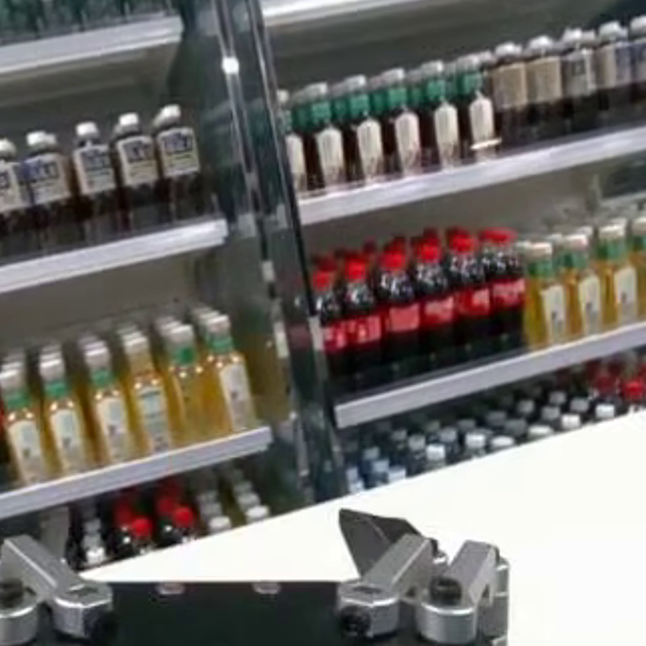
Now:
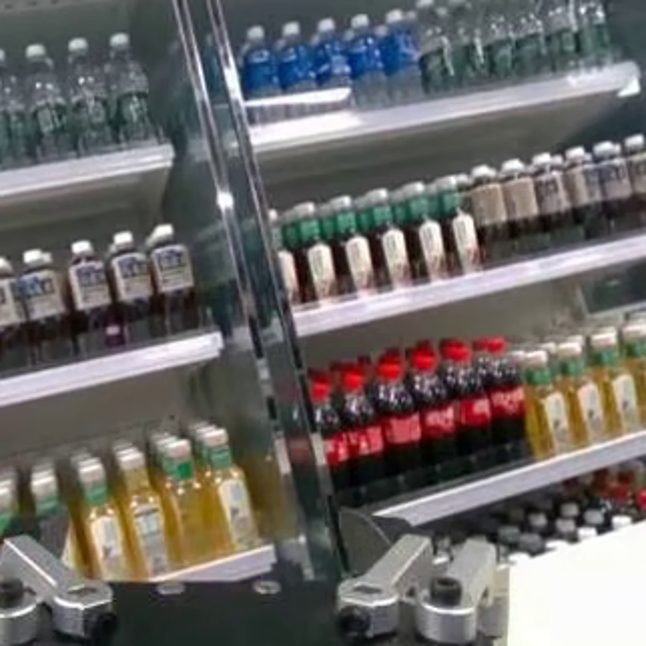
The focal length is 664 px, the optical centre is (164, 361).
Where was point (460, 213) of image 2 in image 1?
[479, 96]
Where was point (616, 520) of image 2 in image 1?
[600, 409]
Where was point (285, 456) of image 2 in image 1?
[284, 342]
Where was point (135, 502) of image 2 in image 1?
[139, 384]
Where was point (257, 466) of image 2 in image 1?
[257, 352]
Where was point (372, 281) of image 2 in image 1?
[381, 168]
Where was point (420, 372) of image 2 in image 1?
[423, 261]
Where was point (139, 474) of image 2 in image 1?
[143, 358]
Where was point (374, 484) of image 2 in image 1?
[369, 371]
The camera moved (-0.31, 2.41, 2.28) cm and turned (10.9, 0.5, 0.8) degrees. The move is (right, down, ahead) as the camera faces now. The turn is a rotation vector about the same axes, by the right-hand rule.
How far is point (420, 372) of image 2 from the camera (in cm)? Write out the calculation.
Same point in image 1: (423, 261)
Lens distortion: small
Without the rotation = (423, 261) rotated by (-10.9, -0.5, -0.8) degrees = (413, 385)
Parallax in y = 385 - 372 = 13 px
Pixels from centre = 385 - 361 = 24 px
Depth = (focal length * move down - pixels from centre * move ahead) / parallax = (664 * 2.41 - 24 * 2.28) / 13 = (1600.24 - 54.72) / 13 = 1545.52 / 13 = 118.9 cm
